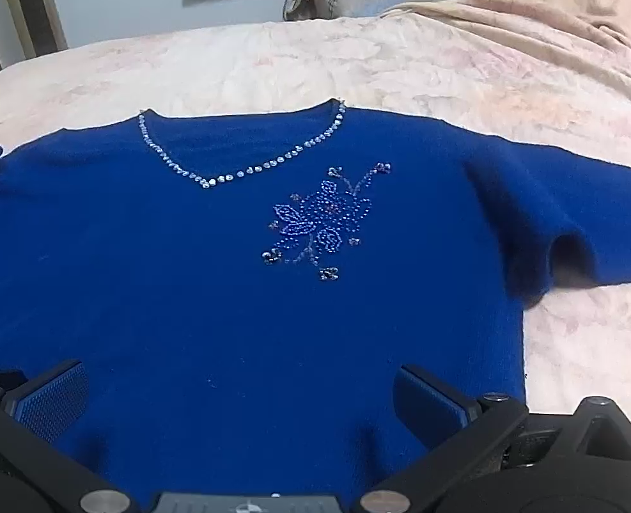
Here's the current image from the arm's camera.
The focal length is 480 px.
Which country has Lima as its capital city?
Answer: Lima is the capital city of Peru.
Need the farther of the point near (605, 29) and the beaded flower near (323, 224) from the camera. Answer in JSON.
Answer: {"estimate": "point near (605, 29)"}
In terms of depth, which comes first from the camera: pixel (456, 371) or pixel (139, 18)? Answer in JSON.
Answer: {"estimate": "pixel (456, 371)"}
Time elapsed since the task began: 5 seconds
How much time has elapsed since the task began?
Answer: 5 seconds
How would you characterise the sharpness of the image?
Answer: The image is somewhat soft, with limited fine detail.
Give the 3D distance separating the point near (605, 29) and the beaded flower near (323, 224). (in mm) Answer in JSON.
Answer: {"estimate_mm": 556}
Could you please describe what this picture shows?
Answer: The picture shows a blue garment with bead decoration lying on a pale, patterned cloth surface, with the dark jaws of a gripper visible at the bottom.
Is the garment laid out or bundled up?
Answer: The garment is laid out mostly flat.
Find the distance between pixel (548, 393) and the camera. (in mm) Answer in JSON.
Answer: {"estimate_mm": 190}
